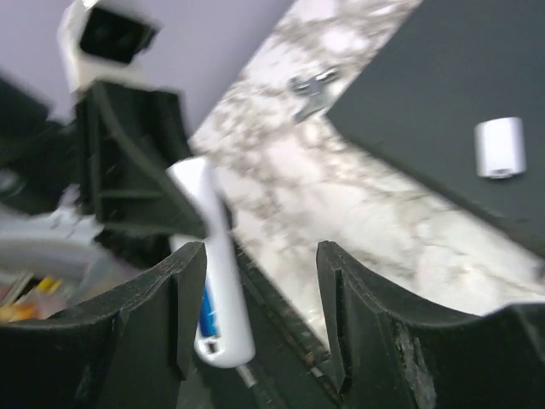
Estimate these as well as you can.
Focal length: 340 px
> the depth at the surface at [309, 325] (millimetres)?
371mm
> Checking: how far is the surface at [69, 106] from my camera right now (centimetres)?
60.1cm
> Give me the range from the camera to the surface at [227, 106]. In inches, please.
26.5in
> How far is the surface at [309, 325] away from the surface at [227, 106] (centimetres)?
46.8cm
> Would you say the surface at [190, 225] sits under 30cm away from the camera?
yes
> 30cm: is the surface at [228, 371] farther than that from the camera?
yes
